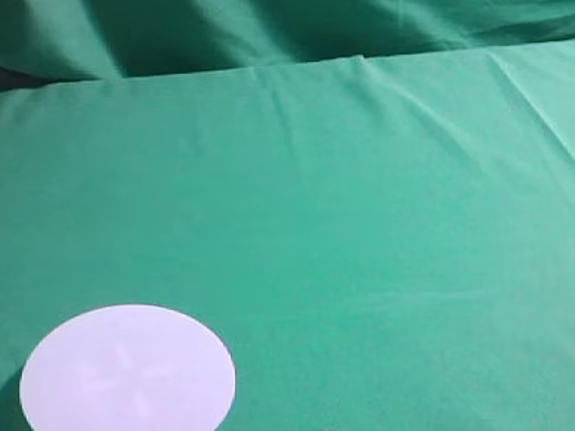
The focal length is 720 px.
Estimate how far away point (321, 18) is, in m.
0.73
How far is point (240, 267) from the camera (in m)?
0.50
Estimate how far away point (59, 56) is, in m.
0.69
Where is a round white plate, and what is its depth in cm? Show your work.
Location: (129, 384)
Opposite edges: (19, 386), (234, 386)
Apparent size = 234 - 19 = 215 px
Physical size ≈ 11.7 cm
Depth = focal length · physical size / apparent size = 720 · 11.7 / 215 = 39.2 cm
